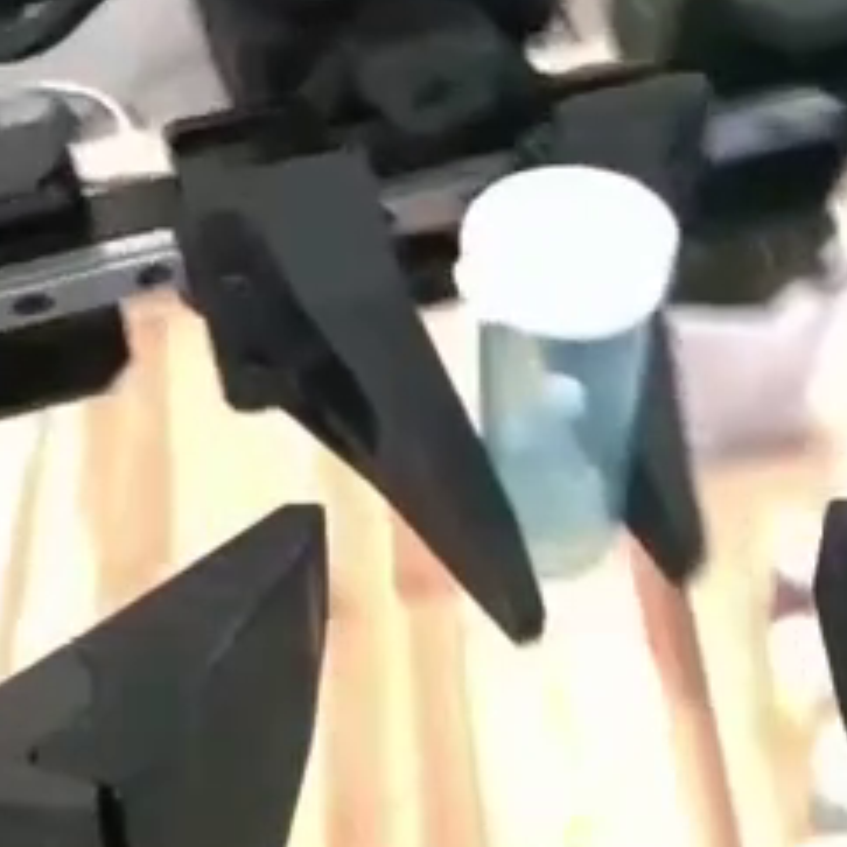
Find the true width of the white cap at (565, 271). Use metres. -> 0.028
